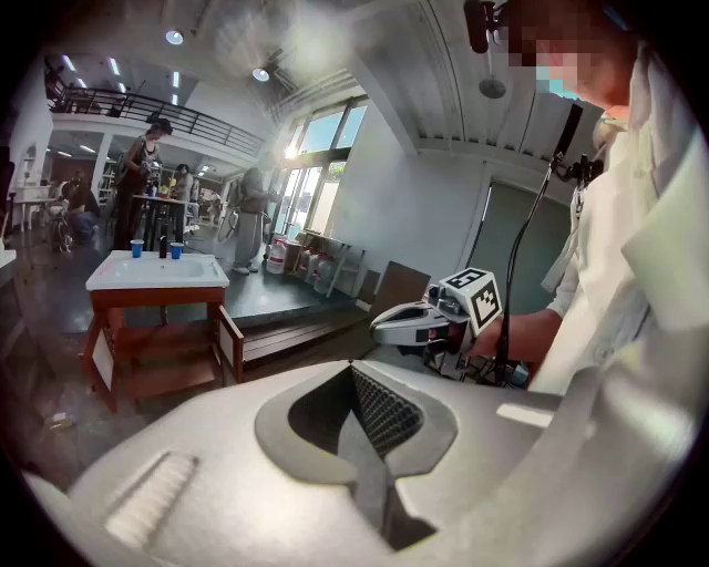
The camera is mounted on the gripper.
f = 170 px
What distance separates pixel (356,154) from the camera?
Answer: Seen from the camera, pixel (356,154) lies at a depth of 2613 mm.
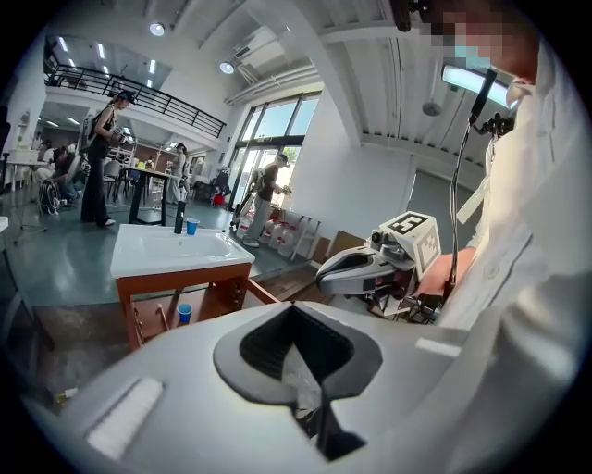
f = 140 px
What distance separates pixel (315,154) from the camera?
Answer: Seen from the camera, pixel (315,154) lies at a depth of 2715 mm.
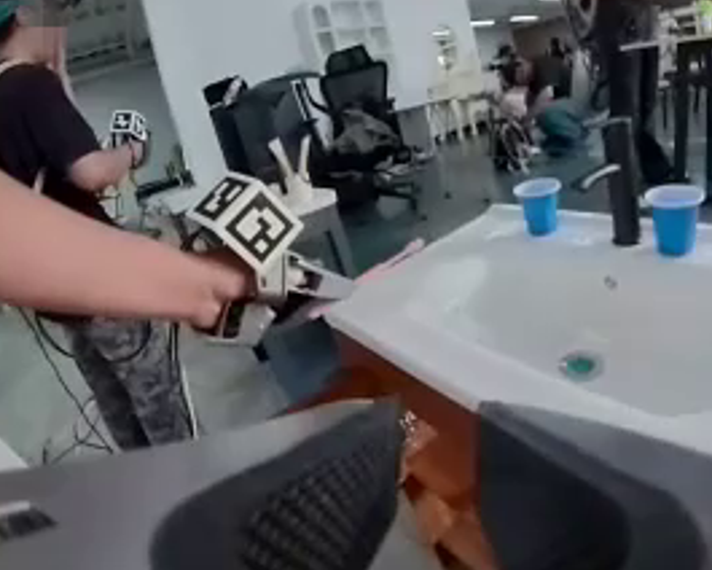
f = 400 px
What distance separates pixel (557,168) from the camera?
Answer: Seen from the camera, pixel (557,168) lies at a depth of 2439 mm.
